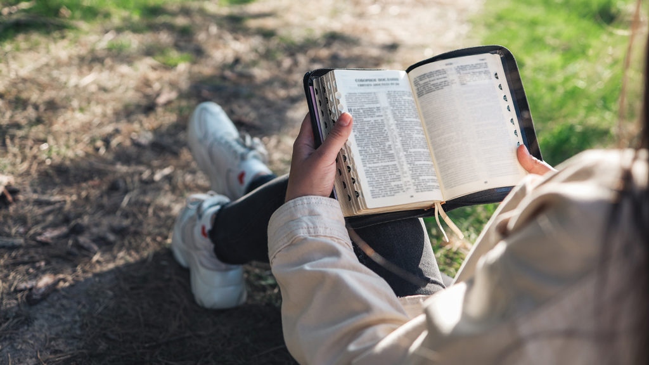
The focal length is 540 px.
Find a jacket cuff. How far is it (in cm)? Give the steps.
Location: (305, 222)
Edges: (268, 231), (342, 213)
Span in the image = sqrt((342 - 268)**2 + (231 - 213)**2) = 76 px
Actual span ~ 9.1 cm
Depth = focal length * actual span / span in the image = 540 * 9.1 / 76 = 64.7 cm
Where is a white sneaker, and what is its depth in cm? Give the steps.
Location: (203, 255)
Edges: (188, 198), (222, 308)
Span in the image = sqrt((222 - 188)**2 + (308 - 198)**2) = 115 px
Actual span ~ 19.7 cm
Depth = focal length * actual span / span in the image = 540 * 19.7 / 115 = 92.5 cm
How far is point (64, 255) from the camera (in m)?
0.962
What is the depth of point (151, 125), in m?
1.323
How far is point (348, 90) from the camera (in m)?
0.761
